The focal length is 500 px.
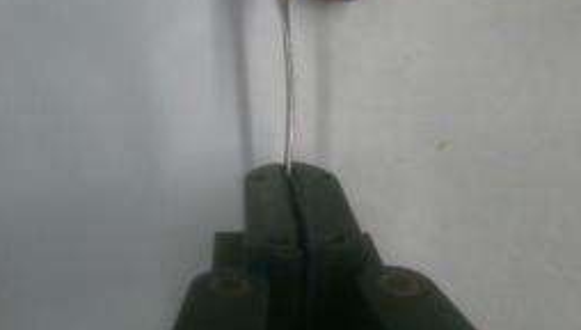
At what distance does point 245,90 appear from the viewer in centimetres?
11.9

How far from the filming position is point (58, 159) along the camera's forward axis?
114mm

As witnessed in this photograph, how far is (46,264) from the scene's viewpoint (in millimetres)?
117

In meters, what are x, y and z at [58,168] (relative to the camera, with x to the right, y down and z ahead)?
(-0.056, 0.001, 0.115)

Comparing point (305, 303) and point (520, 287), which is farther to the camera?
point (520, 287)

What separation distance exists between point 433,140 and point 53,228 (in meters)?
0.10

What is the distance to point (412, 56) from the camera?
124 mm

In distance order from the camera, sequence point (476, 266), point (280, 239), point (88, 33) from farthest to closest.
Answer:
1. point (476, 266)
2. point (88, 33)
3. point (280, 239)

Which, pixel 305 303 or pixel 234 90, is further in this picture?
pixel 234 90

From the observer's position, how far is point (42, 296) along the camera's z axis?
11.8 centimetres

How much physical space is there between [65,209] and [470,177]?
0.10m

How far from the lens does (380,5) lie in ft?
0.40

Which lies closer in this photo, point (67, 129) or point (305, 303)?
point (305, 303)

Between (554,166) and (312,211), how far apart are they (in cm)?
8.0

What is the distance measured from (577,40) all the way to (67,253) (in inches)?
5.38

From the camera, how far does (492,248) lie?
13.4cm

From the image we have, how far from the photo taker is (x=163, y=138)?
0.12m

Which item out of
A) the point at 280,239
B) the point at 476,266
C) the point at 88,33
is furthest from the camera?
the point at 476,266

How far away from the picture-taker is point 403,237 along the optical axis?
13.0 centimetres

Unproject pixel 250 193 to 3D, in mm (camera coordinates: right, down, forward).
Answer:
(-7, 5, 91)

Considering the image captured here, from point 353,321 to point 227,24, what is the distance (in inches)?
2.93

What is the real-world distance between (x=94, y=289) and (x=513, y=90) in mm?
115

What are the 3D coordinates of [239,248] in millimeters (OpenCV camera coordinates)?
(-9, 14, 85)
